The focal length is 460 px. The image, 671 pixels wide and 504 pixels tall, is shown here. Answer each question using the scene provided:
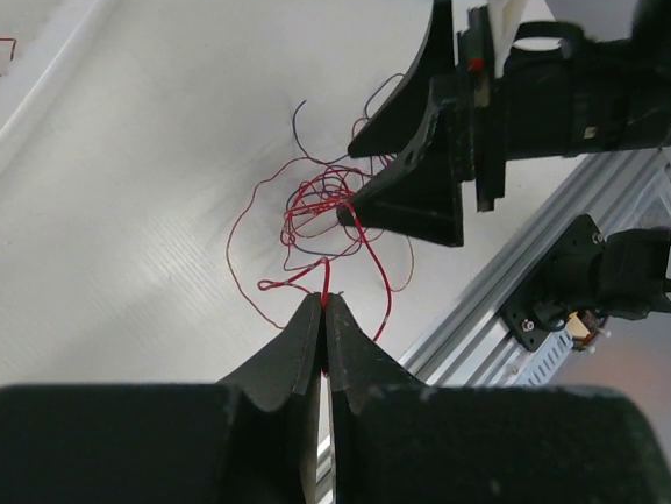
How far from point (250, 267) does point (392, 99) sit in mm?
195

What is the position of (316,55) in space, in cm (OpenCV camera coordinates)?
(-1.9, -19.7, 45.5)

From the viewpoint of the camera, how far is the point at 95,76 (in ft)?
1.203

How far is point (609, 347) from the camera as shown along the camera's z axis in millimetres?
613

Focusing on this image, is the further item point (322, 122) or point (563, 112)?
point (322, 122)

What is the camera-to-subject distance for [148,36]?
1.268 ft

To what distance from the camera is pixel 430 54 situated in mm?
276

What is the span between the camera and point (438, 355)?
49.6 centimetres

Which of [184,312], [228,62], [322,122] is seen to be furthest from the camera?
[322,122]

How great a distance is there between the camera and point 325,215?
1.466 feet

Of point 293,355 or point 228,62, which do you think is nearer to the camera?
point 293,355

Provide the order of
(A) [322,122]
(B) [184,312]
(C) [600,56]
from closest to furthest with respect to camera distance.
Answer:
(C) [600,56] < (B) [184,312] < (A) [322,122]

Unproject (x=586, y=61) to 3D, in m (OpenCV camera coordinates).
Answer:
(0.123, -0.093, 0.223)

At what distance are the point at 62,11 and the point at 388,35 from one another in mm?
345

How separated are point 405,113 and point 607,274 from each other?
0.316 meters

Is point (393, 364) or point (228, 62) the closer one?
point (393, 364)

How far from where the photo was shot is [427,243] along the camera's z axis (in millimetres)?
497

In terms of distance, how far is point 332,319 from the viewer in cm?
11.7

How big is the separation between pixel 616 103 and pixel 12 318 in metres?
0.411

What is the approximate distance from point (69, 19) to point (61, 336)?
0.227 metres

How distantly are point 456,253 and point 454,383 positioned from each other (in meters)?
0.144

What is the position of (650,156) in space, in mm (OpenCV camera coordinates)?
(471, -142, 682)

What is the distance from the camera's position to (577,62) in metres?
0.224
